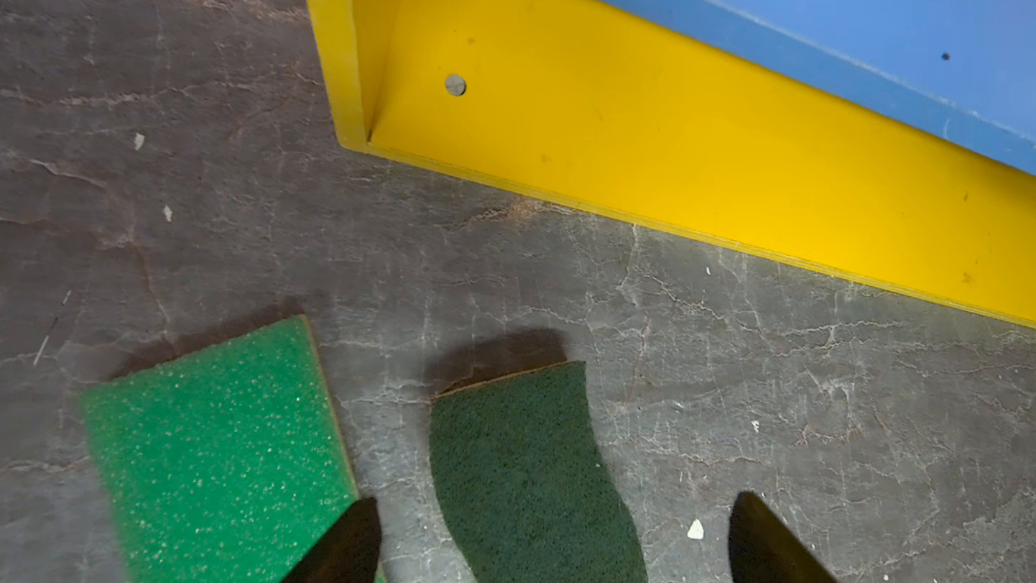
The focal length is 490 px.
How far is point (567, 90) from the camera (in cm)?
24.2
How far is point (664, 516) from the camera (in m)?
0.233
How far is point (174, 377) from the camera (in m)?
0.166
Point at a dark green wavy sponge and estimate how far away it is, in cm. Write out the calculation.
Position in the image: (538, 517)
Opposite edges: (463, 553), (623, 502)
Size in the image = √((623 − 463)² + (553 − 502)²) = 168 px
Physical size ≈ 6.7 cm
Depth = focal length × physical size / size in the image = 490 × 6.7 / 168 = 19.5 cm
